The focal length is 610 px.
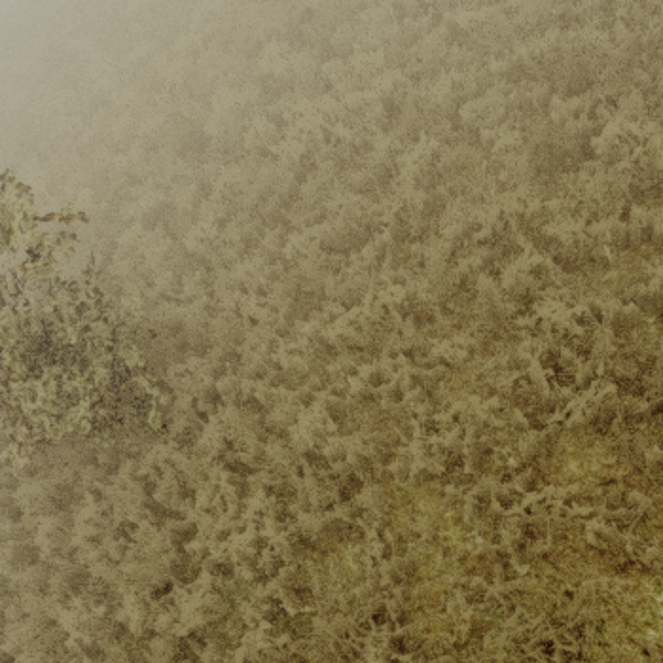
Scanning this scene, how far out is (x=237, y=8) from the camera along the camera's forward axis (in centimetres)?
1208

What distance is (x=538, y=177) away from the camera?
7.40m

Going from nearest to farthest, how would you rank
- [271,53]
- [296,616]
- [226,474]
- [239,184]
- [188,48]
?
[296,616]
[226,474]
[239,184]
[271,53]
[188,48]

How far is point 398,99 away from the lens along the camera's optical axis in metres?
8.85

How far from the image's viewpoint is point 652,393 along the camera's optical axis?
5.49 meters

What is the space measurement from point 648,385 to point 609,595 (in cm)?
179

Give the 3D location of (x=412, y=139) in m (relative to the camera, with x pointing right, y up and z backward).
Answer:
(0.94, 2.26, -8.07)

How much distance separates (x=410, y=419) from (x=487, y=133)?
3.81 m

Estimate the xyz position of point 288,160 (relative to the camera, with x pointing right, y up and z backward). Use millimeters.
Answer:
(-654, 2347, -9164)

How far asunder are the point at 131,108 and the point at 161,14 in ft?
10.5

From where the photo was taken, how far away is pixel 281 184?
29.4 feet

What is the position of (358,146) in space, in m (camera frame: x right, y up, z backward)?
(0.32, 2.39, -8.81)

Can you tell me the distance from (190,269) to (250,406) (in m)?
2.59

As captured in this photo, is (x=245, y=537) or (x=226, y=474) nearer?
(x=245, y=537)

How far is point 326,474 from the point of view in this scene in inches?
228

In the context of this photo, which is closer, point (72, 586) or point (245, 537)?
point (245, 537)

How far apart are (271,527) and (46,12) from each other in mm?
17307

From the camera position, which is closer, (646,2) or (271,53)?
(646,2)

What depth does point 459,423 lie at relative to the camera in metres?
6.05

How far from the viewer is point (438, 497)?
5.69m

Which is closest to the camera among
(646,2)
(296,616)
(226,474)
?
(296,616)

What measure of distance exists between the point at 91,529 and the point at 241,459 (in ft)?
6.62

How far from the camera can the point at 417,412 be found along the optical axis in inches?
237
